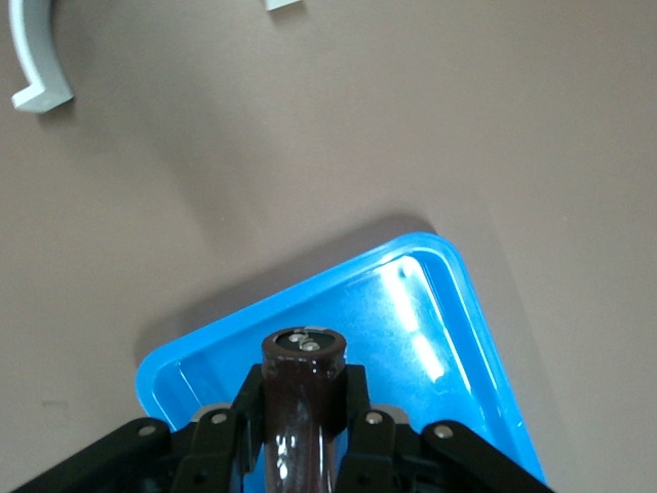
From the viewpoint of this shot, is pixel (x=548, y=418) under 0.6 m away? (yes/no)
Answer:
yes
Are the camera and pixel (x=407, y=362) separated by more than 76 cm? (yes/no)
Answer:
no
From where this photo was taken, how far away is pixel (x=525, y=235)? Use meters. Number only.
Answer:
0.324
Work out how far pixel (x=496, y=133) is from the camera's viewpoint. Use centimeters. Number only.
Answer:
30.4
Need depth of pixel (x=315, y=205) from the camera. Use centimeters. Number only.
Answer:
30.5
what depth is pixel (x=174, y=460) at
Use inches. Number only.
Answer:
4.2
